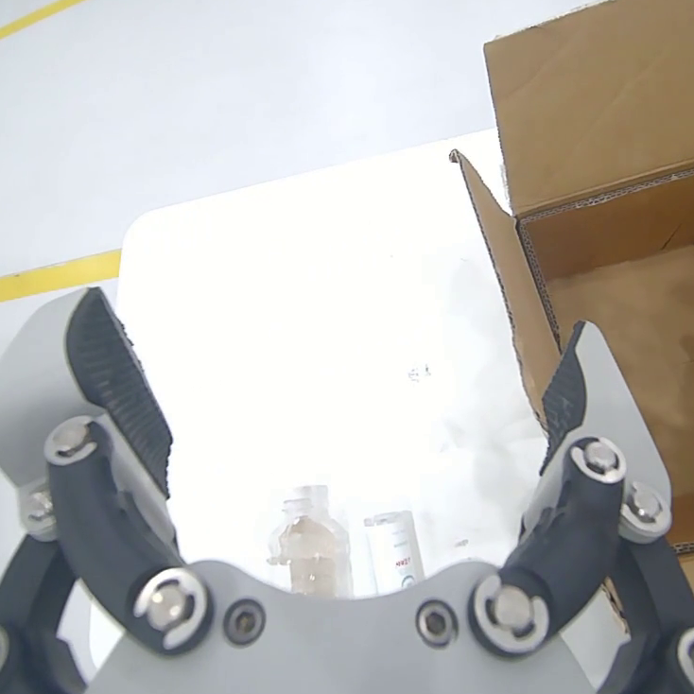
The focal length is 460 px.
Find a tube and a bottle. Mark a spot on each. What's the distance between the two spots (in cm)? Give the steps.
Tube: pixel (394, 547), depth ≈ 40.8 cm
Bottle: pixel (314, 542), depth ≈ 46.3 cm
Gap across the image ≈ 8.1 cm
Depth gap = 46.3 - 40.8 = 5.5 cm
Straight-line distance = sqrt(gap across the image^2 + depth gap^2) = sqrt(8.1^2 + 5.5^2) = 9.8 cm
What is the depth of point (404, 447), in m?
0.464
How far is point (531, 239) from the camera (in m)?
0.367
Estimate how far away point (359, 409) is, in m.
0.489
